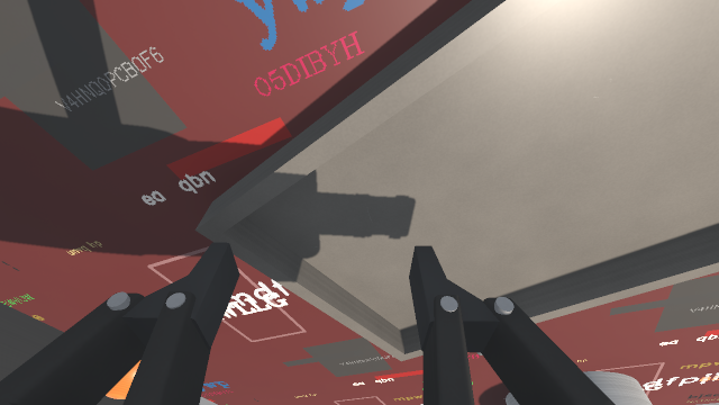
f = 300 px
Operator: Could you figure out which of the tray seen at [501, 168] and the point at [309, 316] is farther away?
Robot: the point at [309, 316]
Operator: Who is nearer to the camera, the point at [472, 41] or the point at [436, 118]?
Robot: the point at [472, 41]
Operator: Find the distance between the tray seen at [501, 168] and the point at [309, 316]. (Unit: centimetres)
Robot: 13.7 centimetres
Operator: Please report the distance between the lens and the point at [388, 50]. (Unit: centimetres)
Robot: 8.6 centimetres
Operator: Let me know the depth of the point at [590, 159]. (Unit: centimetres)
Robot: 10.4 centimetres
Operator: Guess how far the point at [255, 57] is from the lens. (Unit: centimetres)
Robot: 8.8 centimetres
Operator: What distance separates the point at [233, 276] from the camera in centimetres?
Robot: 10.5 centimetres
